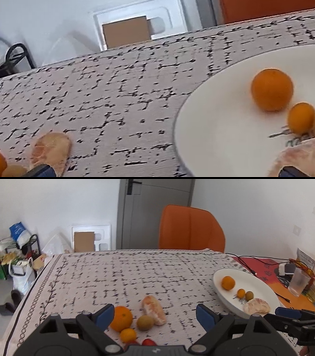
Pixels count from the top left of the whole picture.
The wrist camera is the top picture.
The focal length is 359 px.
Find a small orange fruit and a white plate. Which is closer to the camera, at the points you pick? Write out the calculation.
Small orange fruit: pixel (301, 117), depth: about 26.1 cm
White plate: pixel (212, 121), depth: about 29.2 cm
Compare the depths: 26.1 < 29.2
Closer to the camera: small orange fruit
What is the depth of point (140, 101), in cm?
39.5
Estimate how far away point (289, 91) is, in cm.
29.1
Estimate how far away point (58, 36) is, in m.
1.931
